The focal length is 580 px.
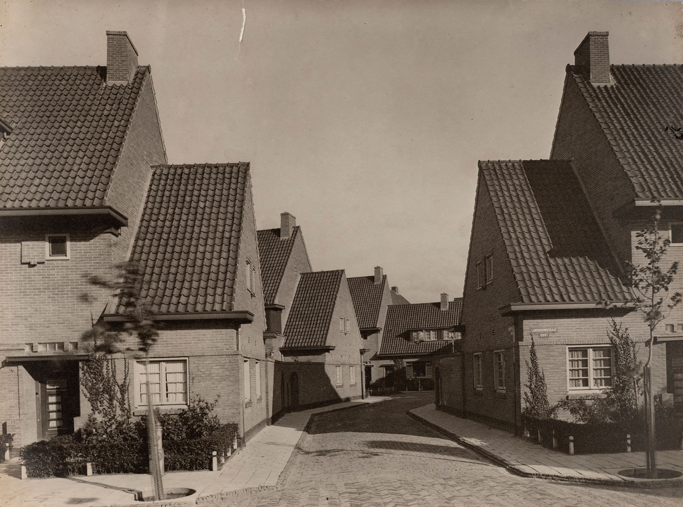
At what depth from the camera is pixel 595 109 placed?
61.6 ft

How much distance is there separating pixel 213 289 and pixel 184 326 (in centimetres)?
120

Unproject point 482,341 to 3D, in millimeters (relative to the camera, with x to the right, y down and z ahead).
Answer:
(4922, 3050, 20250)

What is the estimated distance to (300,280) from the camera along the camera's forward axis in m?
35.0

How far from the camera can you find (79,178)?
15109 millimetres

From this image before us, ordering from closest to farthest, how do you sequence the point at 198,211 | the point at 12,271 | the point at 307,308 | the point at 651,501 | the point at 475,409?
the point at 651,501, the point at 12,271, the point at 198,211, the point at 475,409, the point at 307,308

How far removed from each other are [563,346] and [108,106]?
49.0 feet

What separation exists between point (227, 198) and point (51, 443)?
8.10 metres

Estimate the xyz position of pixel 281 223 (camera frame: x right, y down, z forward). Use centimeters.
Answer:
(-342, -171, 3322)

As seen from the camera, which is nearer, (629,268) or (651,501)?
(651,501)

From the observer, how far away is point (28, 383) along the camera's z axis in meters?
14.7

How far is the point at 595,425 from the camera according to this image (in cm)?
1352

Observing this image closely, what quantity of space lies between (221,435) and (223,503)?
3.13 metres

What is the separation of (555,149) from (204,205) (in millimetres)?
13545

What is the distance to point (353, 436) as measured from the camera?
18.8 meters

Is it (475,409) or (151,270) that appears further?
(475,409)

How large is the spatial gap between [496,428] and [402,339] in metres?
29.5

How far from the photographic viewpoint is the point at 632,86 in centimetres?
1977

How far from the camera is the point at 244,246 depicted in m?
17.3

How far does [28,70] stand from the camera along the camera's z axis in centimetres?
1850

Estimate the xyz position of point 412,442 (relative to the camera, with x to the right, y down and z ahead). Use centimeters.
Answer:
(205, 547, 1683)

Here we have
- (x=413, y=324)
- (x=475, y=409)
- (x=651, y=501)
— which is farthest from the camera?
(x=413, y=324)

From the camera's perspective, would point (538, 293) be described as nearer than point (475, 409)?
Yes
